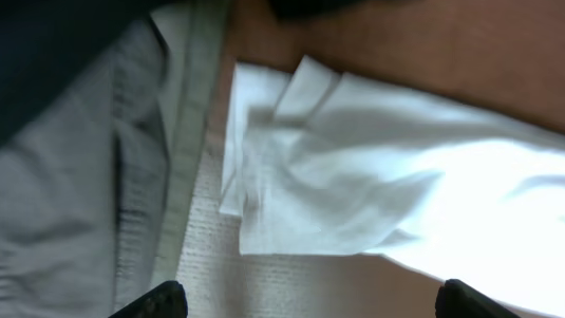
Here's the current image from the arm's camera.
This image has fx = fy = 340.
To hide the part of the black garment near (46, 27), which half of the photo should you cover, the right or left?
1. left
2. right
1. left

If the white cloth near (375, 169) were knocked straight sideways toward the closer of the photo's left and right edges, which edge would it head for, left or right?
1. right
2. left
1. right

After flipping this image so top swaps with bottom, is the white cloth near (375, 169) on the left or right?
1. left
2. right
2. right

